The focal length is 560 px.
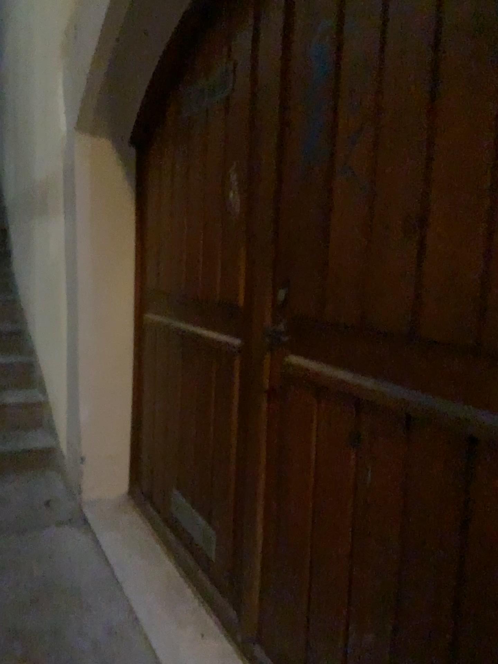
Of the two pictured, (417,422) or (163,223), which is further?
(163,223)

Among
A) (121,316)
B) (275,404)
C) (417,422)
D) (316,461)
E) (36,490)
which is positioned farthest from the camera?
(36,490)

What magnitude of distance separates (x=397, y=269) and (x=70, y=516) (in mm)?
2065

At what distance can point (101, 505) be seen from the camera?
8.57 ft

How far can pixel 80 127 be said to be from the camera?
237 centimetres

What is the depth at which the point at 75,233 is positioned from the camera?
2.57 metres

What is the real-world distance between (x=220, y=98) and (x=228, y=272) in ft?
1.86

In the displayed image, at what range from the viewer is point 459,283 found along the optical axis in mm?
977

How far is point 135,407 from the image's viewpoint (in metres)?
2.69

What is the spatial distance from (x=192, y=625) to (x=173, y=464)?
607mm

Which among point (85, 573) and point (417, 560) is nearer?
point (417, 560)

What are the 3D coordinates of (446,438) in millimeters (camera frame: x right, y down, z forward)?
(356, 204, 1002)

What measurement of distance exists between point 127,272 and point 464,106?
1.85 metres

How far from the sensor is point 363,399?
120 centimetres

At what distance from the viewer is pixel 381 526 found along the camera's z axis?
1159 millimetres

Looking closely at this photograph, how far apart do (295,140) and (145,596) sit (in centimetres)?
160

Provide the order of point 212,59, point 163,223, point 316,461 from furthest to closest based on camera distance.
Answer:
point 163,223 > point 212,59 > point 316,461

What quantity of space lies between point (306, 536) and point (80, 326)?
1.54 metres

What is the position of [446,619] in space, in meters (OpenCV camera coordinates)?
(0.36, 0.54, 1.02)

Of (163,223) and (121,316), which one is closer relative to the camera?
(163,223)

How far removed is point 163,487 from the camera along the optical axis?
2330 mm

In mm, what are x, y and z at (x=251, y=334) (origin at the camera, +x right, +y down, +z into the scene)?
(10, 29, 1615)

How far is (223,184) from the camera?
1799 millimetres
